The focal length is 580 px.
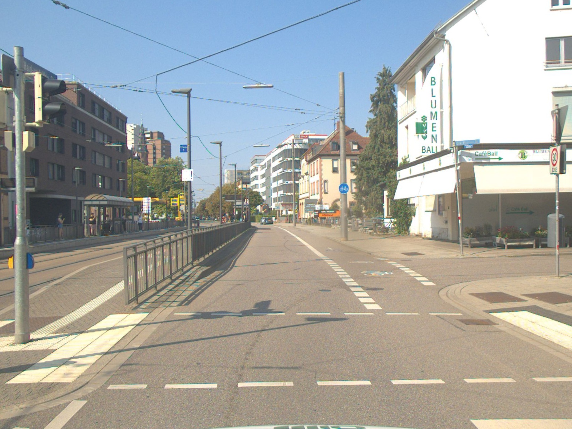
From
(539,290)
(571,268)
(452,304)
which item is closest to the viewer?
(452,304)

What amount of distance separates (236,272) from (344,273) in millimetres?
2984

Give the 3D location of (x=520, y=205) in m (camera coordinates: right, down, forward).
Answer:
(9.07, -0.34, 22.29)

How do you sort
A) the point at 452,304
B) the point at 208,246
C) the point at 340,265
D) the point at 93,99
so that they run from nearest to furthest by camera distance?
the point at 452,304 < the point at 340,265 < the point at 208,246 < the point at 93,99

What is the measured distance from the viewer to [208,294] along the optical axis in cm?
1105

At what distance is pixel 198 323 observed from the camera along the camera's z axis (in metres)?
8.24

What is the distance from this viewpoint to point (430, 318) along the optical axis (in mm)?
8712

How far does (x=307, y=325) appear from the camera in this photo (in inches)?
320

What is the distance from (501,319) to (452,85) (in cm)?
2186

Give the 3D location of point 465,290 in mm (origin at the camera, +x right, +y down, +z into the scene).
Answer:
(3515, 1423, 11284)

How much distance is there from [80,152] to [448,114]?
55155 millimetres

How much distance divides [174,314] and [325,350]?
3.20m

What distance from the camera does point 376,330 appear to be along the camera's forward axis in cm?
786

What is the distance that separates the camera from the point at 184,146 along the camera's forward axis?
1617 cm

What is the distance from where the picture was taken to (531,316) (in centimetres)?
869

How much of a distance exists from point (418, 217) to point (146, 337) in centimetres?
2883

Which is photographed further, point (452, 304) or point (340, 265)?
point (340, 265)

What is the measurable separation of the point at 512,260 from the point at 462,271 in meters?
3.47

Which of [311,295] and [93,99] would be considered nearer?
[311,295]

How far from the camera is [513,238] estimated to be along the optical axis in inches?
829

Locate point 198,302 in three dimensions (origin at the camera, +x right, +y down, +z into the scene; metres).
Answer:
(-1.54, 1.48, 10.18)

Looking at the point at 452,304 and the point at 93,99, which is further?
the point at 93,99

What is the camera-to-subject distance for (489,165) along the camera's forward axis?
66.0 feet
